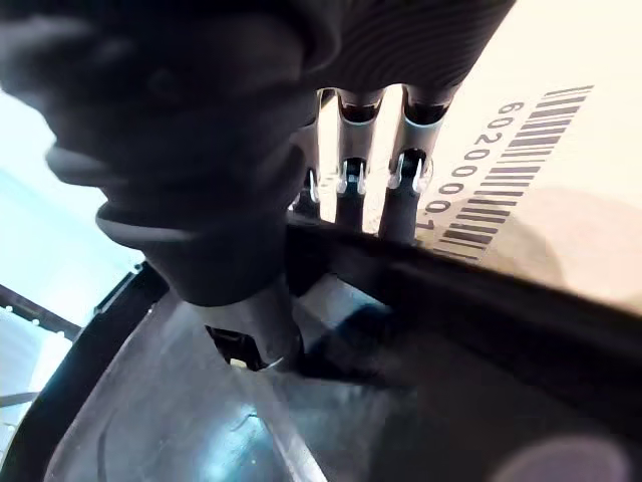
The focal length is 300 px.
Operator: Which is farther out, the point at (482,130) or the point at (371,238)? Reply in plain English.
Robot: That would be the point at (482,130).
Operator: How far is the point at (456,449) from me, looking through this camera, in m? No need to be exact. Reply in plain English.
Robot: That's 0.08 m.
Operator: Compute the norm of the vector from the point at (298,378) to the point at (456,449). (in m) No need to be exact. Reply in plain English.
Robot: I'd say 0.05 m.
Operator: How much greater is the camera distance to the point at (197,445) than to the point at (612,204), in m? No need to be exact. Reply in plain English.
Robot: Just about 0.04 m.
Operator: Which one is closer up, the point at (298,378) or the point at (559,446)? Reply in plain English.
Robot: Looks like the point at (559,446).
